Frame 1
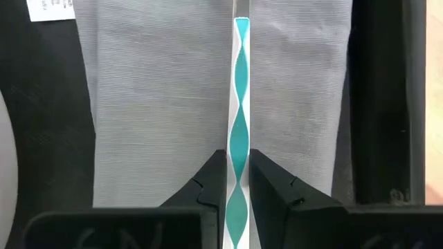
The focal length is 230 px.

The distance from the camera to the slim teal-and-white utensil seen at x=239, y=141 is 10.4 cm.
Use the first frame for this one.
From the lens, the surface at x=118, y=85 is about 10.7 cm away.
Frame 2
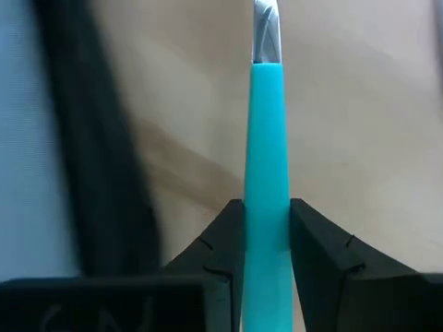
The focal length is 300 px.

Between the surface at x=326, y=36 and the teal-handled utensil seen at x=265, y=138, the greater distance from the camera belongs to the surface at x=326, y=36.
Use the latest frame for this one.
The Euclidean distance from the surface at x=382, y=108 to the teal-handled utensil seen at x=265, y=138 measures 6.2 cm.
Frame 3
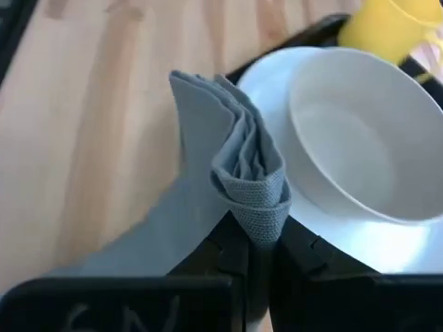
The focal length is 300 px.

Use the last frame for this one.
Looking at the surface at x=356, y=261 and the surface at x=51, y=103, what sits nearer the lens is the surface at x=356, y=261.
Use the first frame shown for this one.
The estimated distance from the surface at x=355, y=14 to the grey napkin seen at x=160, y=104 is 10.4 cm.
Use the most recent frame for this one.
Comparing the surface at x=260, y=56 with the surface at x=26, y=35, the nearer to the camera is the surface at x=26, y=35.
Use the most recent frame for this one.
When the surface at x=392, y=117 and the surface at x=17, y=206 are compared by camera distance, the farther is the surface at x=392, y=117.
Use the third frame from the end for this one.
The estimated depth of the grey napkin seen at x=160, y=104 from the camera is 10.9 cm.
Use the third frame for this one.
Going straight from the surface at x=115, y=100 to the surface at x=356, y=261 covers 25.3 cm.
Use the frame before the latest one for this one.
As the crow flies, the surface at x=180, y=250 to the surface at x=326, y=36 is 11.1 cm.
